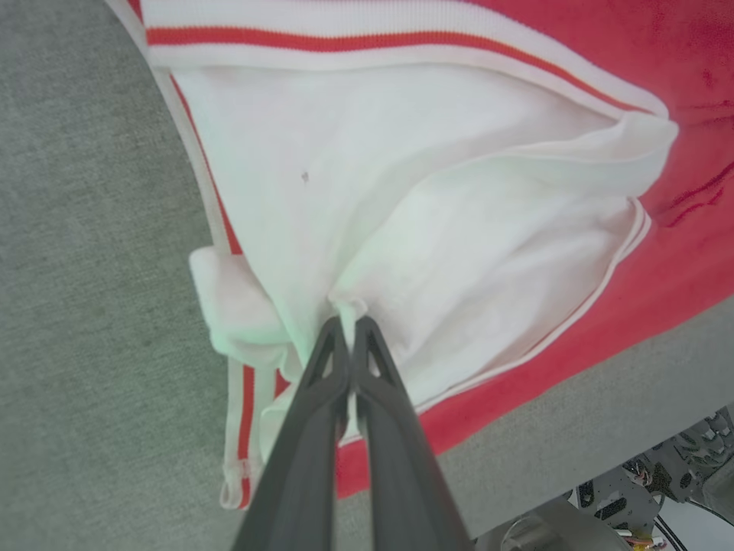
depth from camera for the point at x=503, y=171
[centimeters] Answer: 12cm
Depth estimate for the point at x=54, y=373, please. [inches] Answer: 4in
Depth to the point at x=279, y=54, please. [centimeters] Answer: 10cm
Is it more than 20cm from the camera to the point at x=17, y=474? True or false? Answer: false
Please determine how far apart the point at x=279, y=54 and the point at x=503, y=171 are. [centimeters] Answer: 8cm
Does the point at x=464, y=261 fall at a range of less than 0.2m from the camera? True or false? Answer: true
